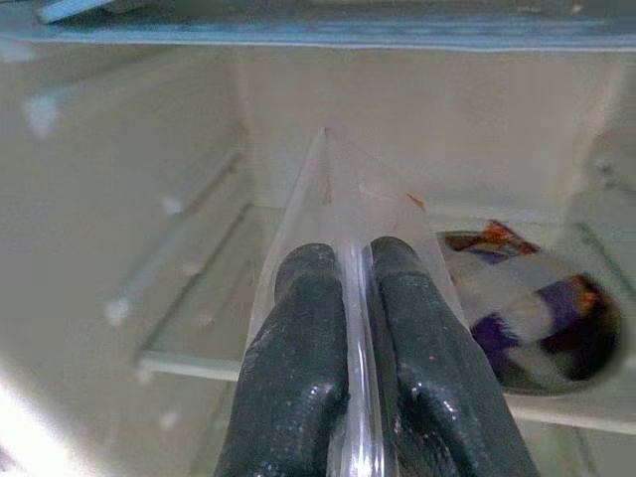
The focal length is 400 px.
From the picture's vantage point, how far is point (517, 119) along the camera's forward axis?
1.238 ft

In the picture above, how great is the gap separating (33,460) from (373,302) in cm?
21.1

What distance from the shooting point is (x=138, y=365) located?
10.25 inches

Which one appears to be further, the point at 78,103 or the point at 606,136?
the point at 606,136

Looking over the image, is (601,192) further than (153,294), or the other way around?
(601,192)

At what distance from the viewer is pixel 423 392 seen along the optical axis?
5.8cm

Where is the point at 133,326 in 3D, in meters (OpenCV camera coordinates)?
(-0.115, 0.058, 0.254)

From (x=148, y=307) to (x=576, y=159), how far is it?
0.405 m

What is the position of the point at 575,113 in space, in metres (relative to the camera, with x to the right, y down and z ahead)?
(0.240, -0.112, 0.370)

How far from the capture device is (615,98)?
357 millimetres

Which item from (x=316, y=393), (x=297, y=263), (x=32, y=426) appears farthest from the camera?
(x=32, y=426)

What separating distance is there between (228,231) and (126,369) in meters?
0.166

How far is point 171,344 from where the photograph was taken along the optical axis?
0.289 metres

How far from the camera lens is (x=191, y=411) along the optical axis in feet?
1.069

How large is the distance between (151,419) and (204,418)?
3.17 inches

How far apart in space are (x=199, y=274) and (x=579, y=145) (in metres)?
0.373

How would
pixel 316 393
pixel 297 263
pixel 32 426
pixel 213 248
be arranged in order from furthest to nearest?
pixel 213 248
pixel 32 426
pixel 297 263
pixel 316 393

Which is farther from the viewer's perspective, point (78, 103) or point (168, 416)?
point (168, 416)

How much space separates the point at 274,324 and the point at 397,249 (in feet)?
0.114

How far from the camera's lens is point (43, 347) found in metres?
0.189

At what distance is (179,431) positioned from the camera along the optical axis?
0.312 m

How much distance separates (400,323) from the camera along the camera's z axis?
65mm

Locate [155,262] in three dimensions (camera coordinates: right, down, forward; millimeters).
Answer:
(-109, 19, 274)
